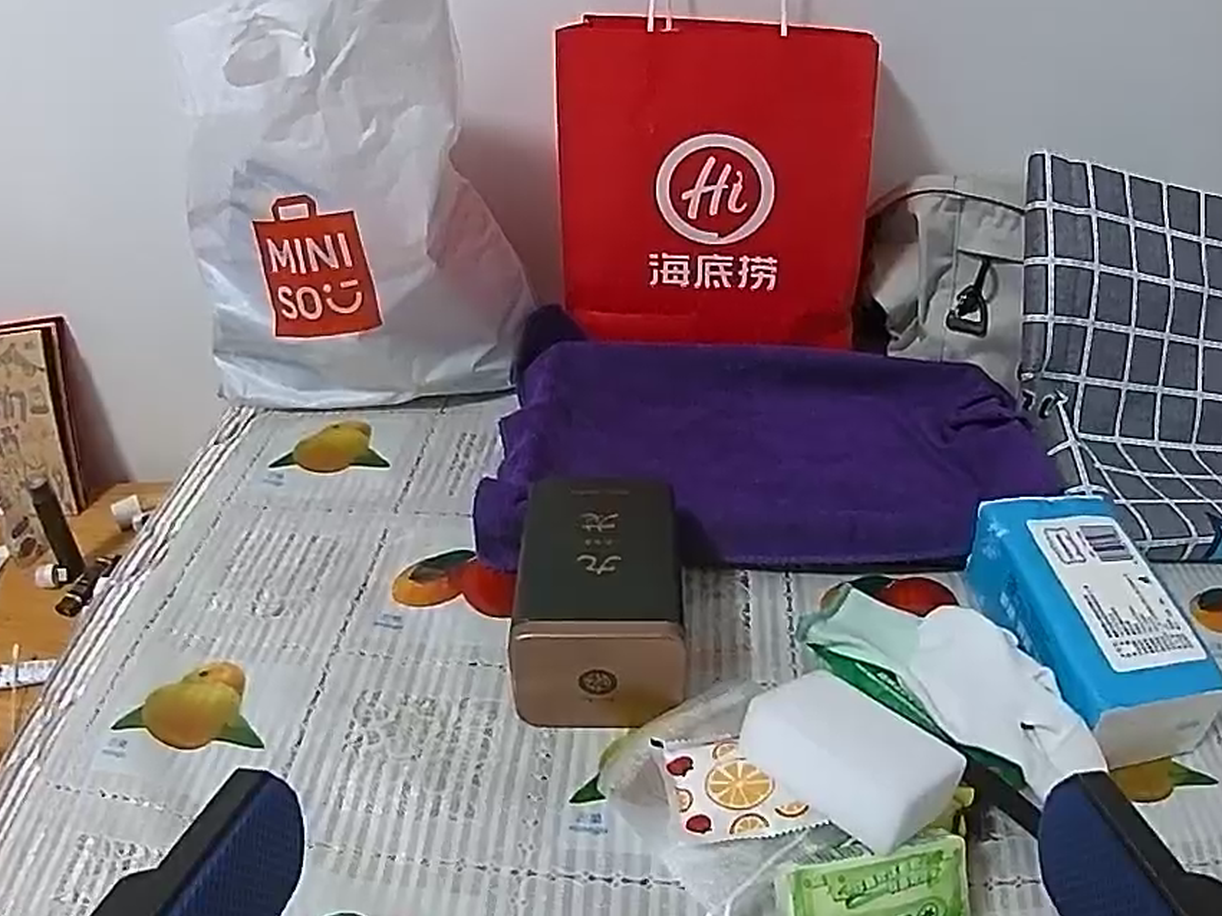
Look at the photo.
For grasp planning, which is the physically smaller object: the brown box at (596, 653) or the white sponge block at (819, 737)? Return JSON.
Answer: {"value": "white sponge block"}
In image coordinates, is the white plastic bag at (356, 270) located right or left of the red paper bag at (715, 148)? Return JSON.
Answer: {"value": "left"}
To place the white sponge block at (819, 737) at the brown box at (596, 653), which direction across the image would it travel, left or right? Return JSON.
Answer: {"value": "left"}
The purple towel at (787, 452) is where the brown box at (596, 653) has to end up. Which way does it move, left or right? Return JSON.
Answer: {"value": "right"}
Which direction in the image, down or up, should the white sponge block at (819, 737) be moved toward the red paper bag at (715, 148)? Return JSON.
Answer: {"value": "up"}
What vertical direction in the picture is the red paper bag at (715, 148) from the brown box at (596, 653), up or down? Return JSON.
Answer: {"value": "up"}
